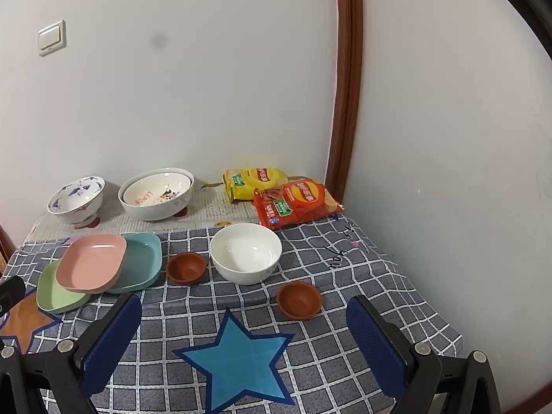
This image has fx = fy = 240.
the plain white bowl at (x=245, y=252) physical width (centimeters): 12
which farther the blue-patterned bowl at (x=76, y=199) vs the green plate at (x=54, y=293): blue-patterned bowl
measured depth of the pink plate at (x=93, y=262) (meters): 0.40
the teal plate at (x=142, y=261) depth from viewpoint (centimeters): 44
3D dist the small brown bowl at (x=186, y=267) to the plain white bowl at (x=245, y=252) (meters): 0.11
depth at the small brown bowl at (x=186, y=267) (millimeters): 427
